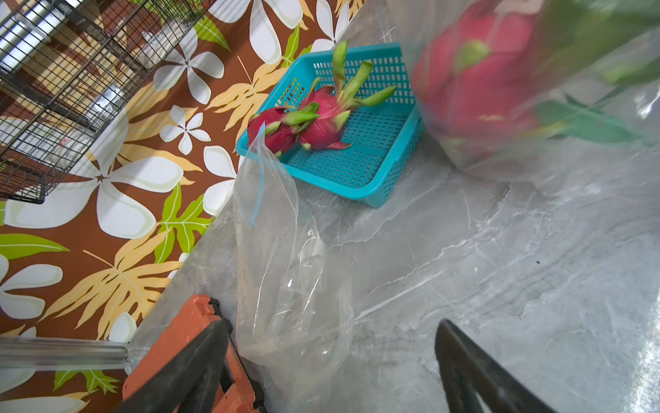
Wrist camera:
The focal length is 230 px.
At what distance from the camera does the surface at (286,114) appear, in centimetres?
39.9 centimetres

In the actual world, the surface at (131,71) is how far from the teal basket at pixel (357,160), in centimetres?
44.0 centimetres

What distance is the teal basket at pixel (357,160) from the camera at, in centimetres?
44.4 centimetres

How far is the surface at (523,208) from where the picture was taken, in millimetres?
286 millimetres

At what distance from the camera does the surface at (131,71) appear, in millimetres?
419 millimetres

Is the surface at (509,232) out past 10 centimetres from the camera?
yes

